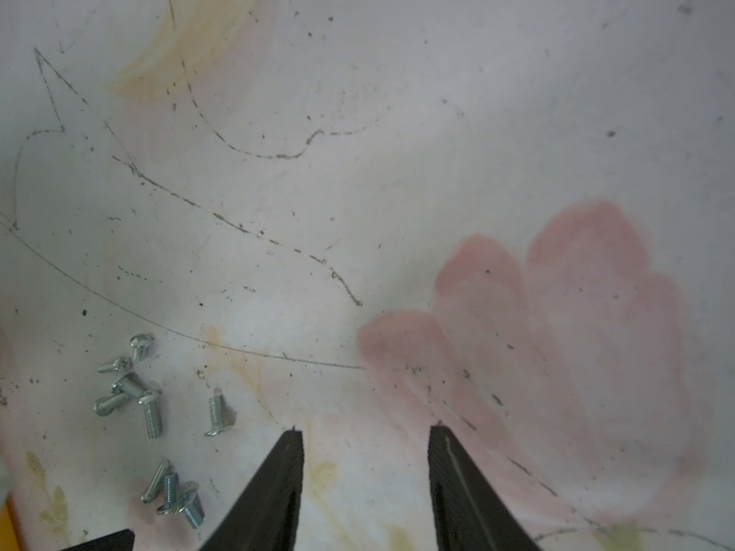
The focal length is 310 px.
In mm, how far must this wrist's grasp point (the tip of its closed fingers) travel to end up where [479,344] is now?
53

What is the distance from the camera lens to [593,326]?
0.104 meters

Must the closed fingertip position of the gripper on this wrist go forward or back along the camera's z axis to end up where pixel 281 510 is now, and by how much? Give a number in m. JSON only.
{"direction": "back", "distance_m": 0.022}

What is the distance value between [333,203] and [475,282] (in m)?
0.063

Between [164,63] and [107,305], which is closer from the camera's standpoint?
[164,63]

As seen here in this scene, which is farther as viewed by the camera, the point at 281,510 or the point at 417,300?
the point at 417,300

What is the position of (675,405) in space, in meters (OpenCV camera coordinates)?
(0.096, 0.038, 0.099)

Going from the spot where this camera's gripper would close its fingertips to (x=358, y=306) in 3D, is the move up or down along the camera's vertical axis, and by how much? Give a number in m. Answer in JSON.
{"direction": "up", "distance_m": 0.037}

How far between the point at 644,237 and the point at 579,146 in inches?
1.30

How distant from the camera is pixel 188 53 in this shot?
0.145 metres

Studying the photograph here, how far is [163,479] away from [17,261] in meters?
0.168

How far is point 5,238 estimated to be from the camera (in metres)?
0.202

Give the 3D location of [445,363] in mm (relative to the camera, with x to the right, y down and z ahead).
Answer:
(30, 31, 120)

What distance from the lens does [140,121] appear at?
0.157 m

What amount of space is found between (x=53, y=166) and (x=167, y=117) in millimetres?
94

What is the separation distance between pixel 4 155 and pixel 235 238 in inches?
7.50

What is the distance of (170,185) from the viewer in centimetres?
15.5

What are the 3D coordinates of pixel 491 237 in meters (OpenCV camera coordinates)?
(0.044, -0.013, 0.111)

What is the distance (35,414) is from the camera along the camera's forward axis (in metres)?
0.207

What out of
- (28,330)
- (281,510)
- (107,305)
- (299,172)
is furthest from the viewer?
(28,330)

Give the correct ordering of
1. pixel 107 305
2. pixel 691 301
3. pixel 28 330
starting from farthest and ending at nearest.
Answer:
pixel 28 330 → pixel 107 305 → pixel 691 301

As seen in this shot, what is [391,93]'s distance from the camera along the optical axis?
0.117 m

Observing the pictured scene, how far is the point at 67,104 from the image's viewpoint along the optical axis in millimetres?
174

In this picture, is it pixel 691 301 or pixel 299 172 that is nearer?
pixel 691 301

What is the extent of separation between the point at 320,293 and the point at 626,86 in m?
0.123

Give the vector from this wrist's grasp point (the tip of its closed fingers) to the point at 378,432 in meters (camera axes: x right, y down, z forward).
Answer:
(0.005, 0.012, 0.034)

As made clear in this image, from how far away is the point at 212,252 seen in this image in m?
0.150
